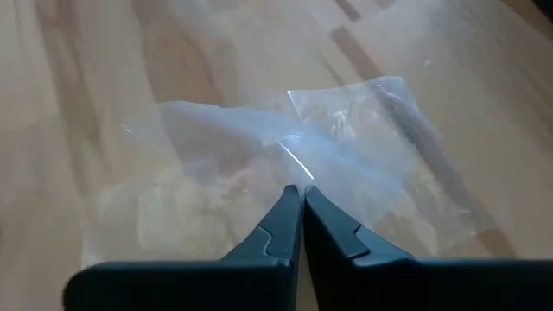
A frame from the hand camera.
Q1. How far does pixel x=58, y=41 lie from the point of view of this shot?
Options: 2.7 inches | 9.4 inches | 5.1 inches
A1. 5.1 inches

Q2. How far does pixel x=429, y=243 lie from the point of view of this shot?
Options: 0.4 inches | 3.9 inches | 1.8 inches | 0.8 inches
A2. 3.9 inches

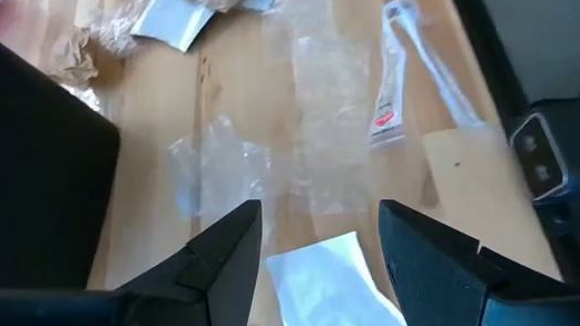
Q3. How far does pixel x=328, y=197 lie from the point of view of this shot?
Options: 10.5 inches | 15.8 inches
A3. 10.5 inches

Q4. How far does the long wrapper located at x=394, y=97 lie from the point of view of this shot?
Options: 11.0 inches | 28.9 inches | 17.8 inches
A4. 11.0 inches

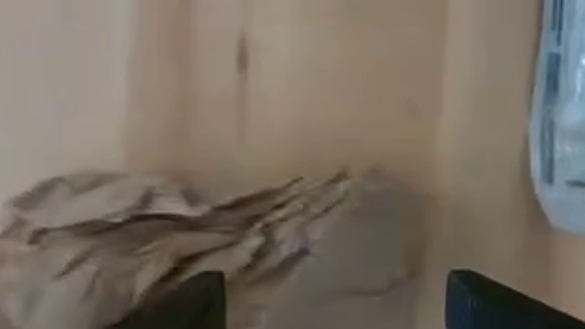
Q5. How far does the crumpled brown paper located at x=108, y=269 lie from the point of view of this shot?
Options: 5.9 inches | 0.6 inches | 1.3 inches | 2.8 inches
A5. 5.9 inches

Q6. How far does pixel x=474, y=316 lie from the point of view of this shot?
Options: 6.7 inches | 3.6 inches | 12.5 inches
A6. 3.6 inches

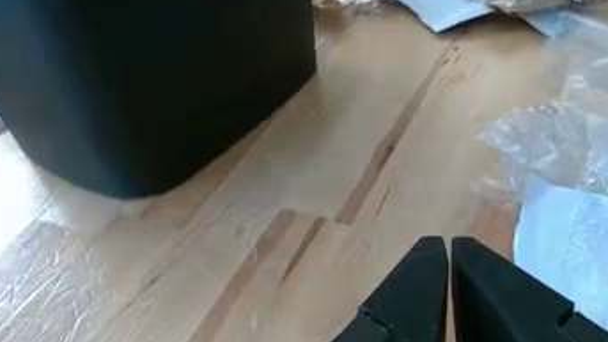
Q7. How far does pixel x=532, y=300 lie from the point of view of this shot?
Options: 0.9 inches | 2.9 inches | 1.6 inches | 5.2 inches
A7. 2.9 inches

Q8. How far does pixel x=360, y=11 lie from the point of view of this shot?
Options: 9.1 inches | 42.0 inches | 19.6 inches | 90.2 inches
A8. 19.6 inches

